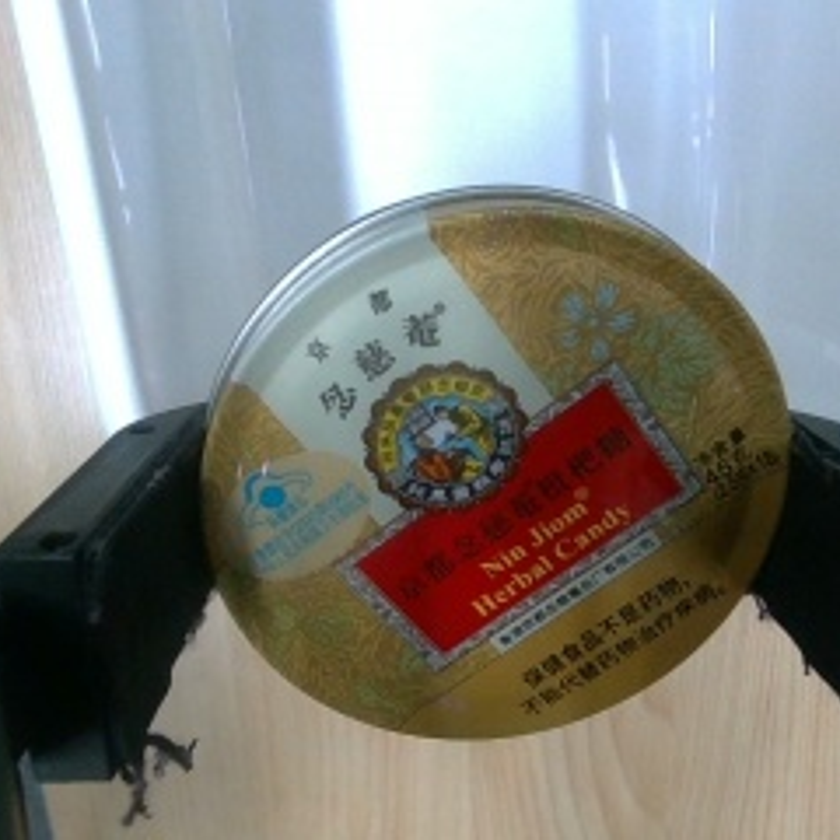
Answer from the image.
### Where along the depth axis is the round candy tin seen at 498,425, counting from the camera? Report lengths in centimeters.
8.2cm.

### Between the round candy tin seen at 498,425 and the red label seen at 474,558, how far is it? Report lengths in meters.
0.016m.

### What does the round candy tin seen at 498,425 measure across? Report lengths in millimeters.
66mm.

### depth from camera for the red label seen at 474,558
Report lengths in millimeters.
87mm.

